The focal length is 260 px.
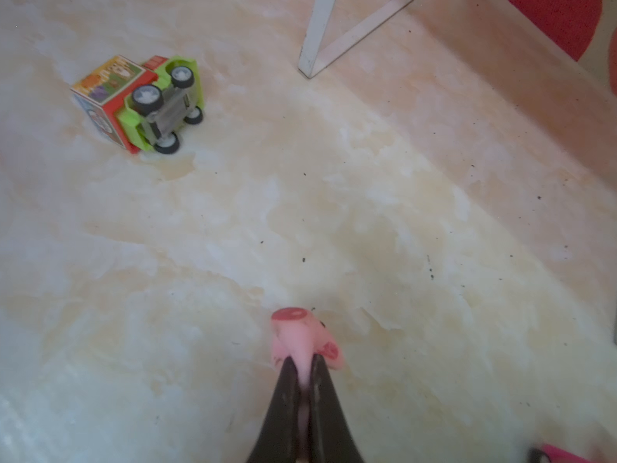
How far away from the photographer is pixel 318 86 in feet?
0.62

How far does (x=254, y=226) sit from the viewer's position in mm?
142

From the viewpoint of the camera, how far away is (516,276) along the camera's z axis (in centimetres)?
18.6

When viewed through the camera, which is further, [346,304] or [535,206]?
[535,206]

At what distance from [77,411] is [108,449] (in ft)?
0.06

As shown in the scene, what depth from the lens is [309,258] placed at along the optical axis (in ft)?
0.48

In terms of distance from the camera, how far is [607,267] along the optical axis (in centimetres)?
21.6

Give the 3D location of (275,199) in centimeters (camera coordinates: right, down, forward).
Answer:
(-1.9, -1.8, 15.1)

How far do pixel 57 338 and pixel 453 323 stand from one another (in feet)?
0.65

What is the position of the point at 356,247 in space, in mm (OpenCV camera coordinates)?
(28, 8, 157)

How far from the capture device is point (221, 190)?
14.3cm

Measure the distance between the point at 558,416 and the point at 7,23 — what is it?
1.239 ft

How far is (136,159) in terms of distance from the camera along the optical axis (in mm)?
135

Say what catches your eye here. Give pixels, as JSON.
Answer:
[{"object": "pig", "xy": [294, 333]}]

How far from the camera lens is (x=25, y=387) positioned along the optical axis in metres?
0.10

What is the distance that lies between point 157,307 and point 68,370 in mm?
36

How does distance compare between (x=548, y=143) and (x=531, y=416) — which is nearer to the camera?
(x=531, y=416)

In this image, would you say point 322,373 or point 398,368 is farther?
point 398,368
